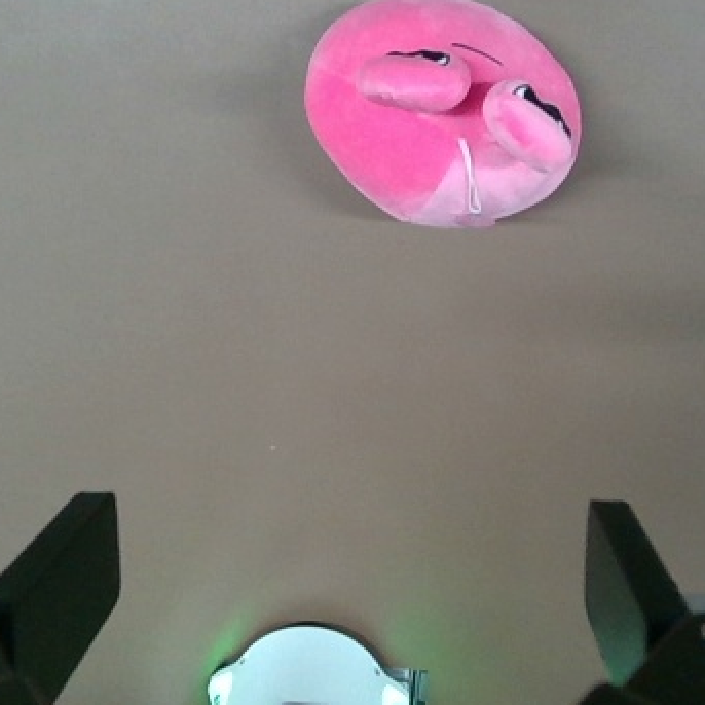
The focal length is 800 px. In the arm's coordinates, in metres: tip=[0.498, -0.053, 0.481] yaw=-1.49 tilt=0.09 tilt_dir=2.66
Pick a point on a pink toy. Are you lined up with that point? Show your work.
Pink toy: pixel (440, 105)
Spot straight below the gripper: (419, 228)
Offset right in the picture ≈ 0.019 m
Offset up in the picture ≈ 0.093 m
Picture right, in the arm's axes = (cos(yaw), sin(yaw)) = (cos(-1.49), sin(-1.49)) = (0.081, -0.997)
Picture up, in the arm's axes = (-sin(yaw), cos(yaw)) = (0.997, 0.081)
Move = offset right × picture right + offset up × picture up = 0.019 × (0.081, -0.997) + 0.093 × (0.997, 0.081) = (0.094, -0.011) m
New position = tip + move = (0.498, -0.053) + (0.094, -0.011) = (0.592, -0.064) m
Length of the move = √(0.094² + (-0.011)²) = 0.095 m
Lined up (within 0.02 m)? 0.095 ≥ 0.02, so no
